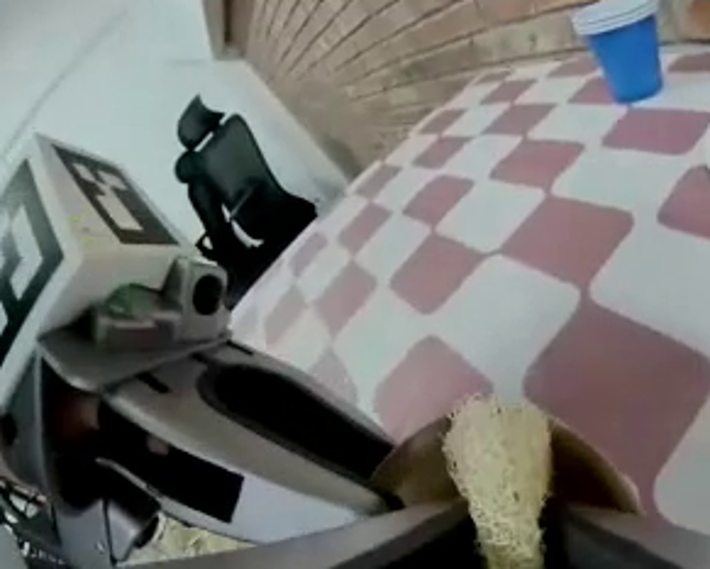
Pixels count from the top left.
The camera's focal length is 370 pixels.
The distance between the lens and pixel [384, 108] is 115.7 centimeters.
The camera is separated from pixel [318, 186] by 276.3 centimeters.
The depth of pixel [581, 533] is 6.5 centimeters.
Comparing pixel [215, 269] and pixel [511, 201], the more distant object is pixel [511, 201].
By my estimate, pixel [259, 54] is 197.4 centimeters from the camera.
